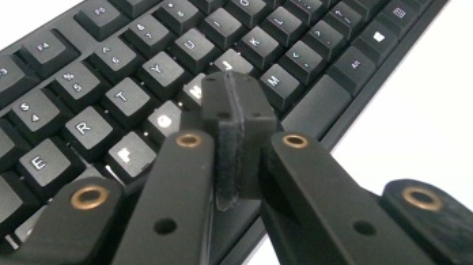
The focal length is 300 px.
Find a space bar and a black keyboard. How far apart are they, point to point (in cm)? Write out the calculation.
Space bar: at (311, 116), depth ≈ 12.3 cm
Black keyboard: at (64, 108), depth ≈ 11.3 cm
Offset in the image plane ≈ 9.9 cm
Depth offset = 12.3 - 11.3 = 1.0 cm
Total distance = sqrt(offset in the image plane^2 + depth offset^2) = sqrt(9.9^2 + 1.0^2) = 10.0 cm
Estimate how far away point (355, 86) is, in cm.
13.2
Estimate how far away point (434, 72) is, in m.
0.164
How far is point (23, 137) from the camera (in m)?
0.108
